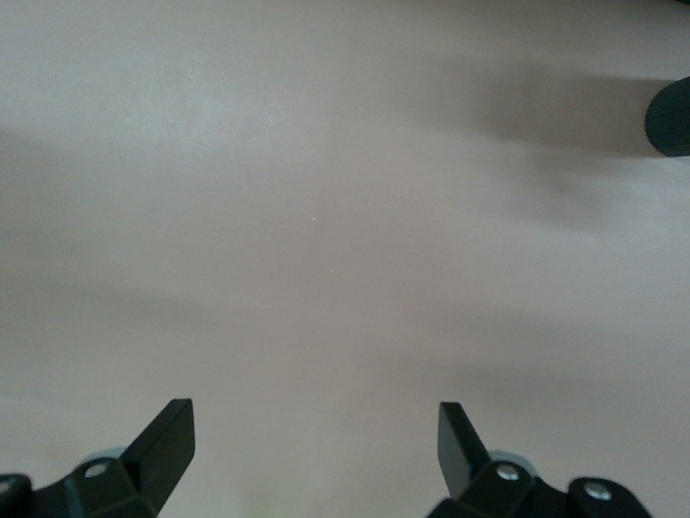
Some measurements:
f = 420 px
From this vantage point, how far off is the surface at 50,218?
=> 23 inches.
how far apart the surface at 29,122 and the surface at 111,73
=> 5 inches.
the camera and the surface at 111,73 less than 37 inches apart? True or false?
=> True.
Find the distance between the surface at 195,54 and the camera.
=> 22 inches.
